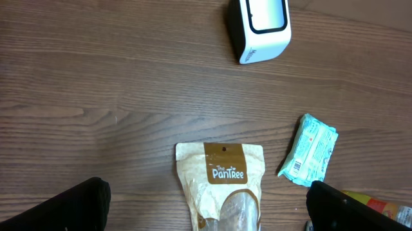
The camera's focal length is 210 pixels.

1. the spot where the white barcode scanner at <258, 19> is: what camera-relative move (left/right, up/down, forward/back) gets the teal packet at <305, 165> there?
8.8 cm left; 24.1 cm up; 2.8 cm back
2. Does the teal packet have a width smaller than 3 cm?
nope
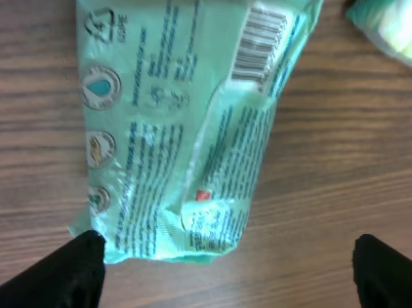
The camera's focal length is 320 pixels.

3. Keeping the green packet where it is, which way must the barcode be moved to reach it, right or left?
left
